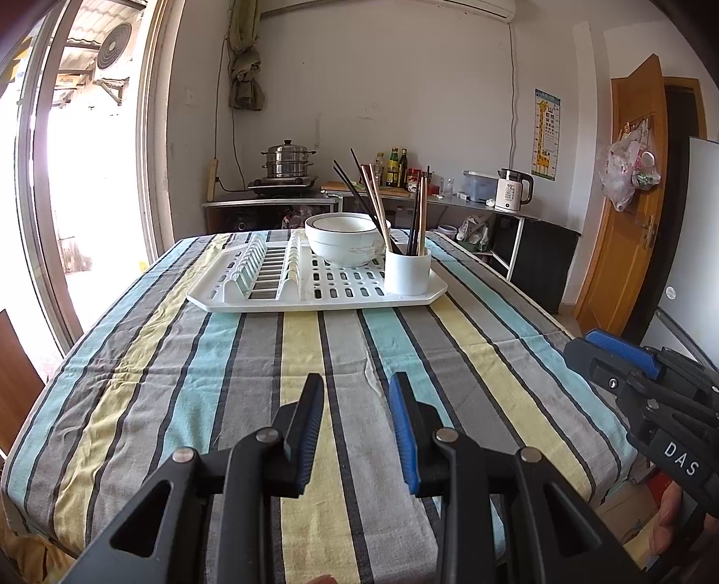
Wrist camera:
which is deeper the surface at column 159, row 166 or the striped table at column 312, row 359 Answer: the surface at column 159, row 166
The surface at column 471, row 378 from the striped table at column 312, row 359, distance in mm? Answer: 167 mm
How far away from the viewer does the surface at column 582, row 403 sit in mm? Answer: 228 mm
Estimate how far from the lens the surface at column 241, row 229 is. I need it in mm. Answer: 1476 mm
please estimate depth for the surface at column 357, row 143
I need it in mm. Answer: 1606 mm
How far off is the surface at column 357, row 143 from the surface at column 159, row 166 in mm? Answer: 1154 mm
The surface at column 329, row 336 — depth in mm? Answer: 323 mm
